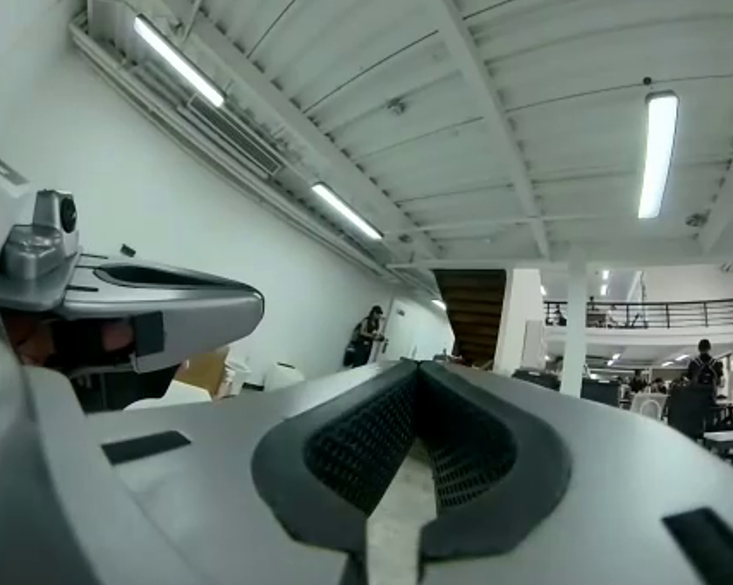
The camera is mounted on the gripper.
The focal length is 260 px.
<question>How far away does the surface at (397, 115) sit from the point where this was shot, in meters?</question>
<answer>1.749m.</answer>
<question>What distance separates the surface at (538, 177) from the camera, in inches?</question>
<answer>69.3in.</answer>
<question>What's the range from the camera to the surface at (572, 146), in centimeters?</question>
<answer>133.0cm.</answer>
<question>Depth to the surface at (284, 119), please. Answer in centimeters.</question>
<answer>200.4cm.</answer>
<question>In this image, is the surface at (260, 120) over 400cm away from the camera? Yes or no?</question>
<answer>No.</answer>
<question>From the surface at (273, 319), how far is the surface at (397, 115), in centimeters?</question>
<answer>339.8cm.</answer>
